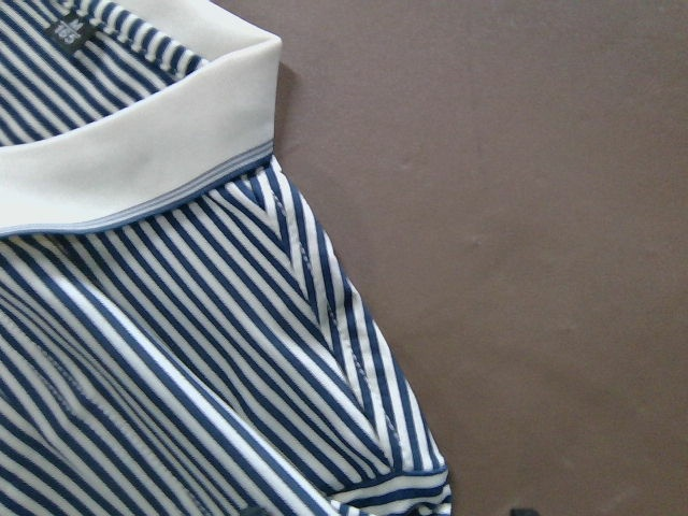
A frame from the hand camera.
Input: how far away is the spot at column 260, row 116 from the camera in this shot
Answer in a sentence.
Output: The depth is 17.3 cm.
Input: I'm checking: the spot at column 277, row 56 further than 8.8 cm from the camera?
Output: yes
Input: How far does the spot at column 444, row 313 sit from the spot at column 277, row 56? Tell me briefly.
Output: Approximately 10.5 cm.
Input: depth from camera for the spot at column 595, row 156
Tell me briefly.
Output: Roughly 16.6 cm.
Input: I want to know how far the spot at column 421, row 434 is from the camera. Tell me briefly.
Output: Maybe 15.6 cm.
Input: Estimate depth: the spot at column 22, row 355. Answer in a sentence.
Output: It's about 17.1 cm away.
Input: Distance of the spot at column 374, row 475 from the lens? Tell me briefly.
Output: Roughly 15.6 cm from the viewpoint.
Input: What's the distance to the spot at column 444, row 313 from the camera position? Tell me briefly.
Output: Roughly 16.5 cm.
